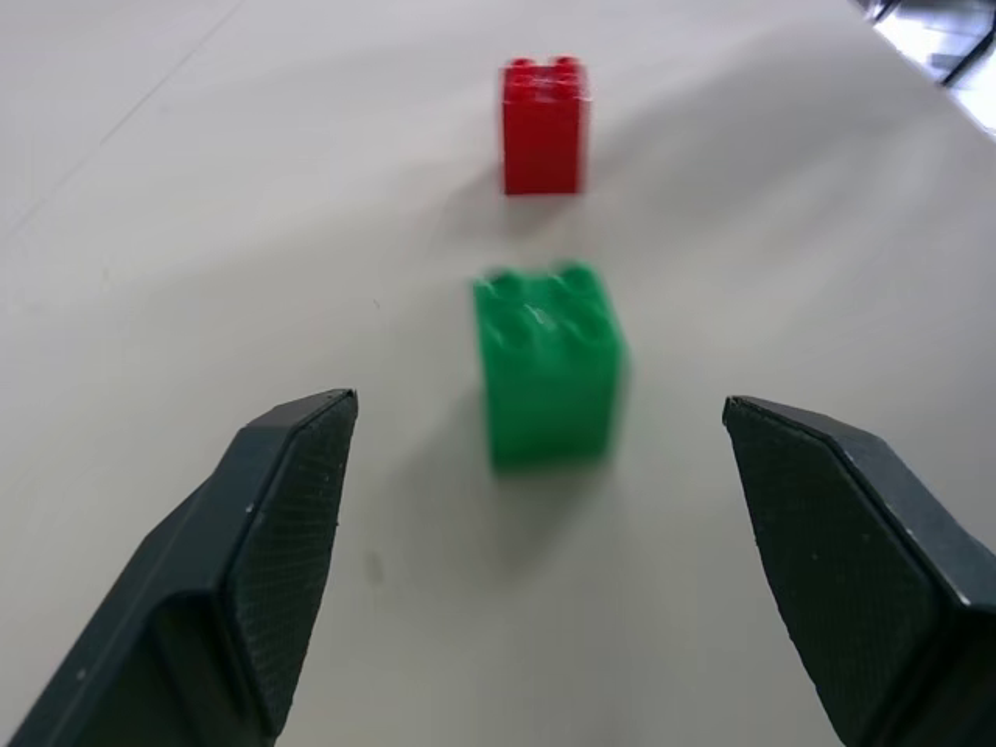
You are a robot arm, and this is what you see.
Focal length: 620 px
Please compute the straight-line distance between the green cube at (548, 330) and the red cube at (545, 97).
[A] 10 inches
[B] 5 inches
[B]
Which has the larger depth value, the green cube at (548, 330) or the red cube at (545, 97)?
[A] the red cube
[B] the green cube
[A]
What's the red cube at (545, 97)'s width? Use inches. No need to be exact.
1 inch
What's the actual width across the green cube at (548, 330)?
[A] 2 inches
[B] 1 inch
[B]
Give the true size of the green cube at (548, 330) along its longest axis. Use inches. No need to be exact.
2 inches
Measure longest side of the red cube at (545, 97).
[A] 2 inches
[B] 4 inches
[A]
